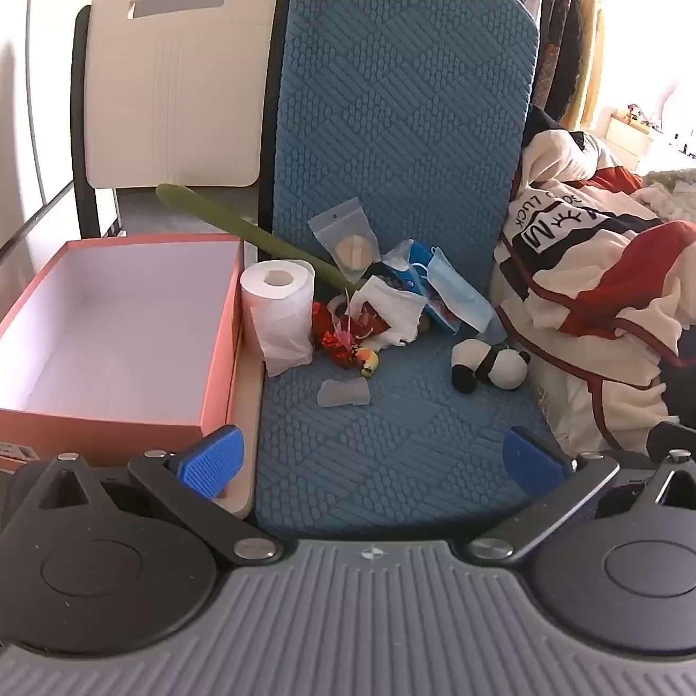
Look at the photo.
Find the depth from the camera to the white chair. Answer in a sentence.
The white chair appears at a camera distance of 44.1 centimetres.
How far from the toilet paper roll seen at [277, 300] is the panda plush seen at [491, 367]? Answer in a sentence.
Measured point to point, the panda plush and the toilet paper roll are 28.5 centimetres apart.
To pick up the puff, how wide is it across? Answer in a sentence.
From the image, the width of the puff is estimated at 5.4 centimetres.
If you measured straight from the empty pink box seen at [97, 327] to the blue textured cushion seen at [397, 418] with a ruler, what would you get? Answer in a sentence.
The 3D distance between the empty pink box and the blue textured cushion comes to 46.1 centimetres.
